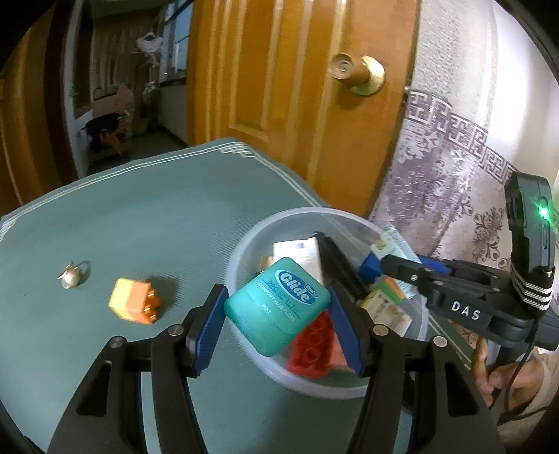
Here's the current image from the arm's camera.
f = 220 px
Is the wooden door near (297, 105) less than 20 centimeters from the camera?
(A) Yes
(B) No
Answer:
B
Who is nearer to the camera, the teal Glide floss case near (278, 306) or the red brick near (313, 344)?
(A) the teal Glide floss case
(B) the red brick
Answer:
A
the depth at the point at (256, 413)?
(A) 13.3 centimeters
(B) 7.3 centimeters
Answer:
A
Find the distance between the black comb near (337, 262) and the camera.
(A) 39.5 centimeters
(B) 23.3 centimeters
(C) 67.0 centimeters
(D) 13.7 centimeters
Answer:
B
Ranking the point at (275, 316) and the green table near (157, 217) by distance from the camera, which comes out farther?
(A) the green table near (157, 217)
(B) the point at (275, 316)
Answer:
A
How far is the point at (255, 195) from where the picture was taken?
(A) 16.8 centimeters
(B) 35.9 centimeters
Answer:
B
